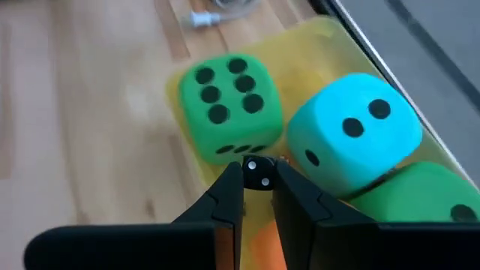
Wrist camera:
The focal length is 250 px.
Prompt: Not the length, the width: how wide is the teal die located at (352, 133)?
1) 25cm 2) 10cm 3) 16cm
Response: 2)

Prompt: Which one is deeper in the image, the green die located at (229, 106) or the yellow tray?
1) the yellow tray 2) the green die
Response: 1)

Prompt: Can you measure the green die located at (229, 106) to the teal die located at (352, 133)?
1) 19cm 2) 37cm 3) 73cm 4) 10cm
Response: 4)

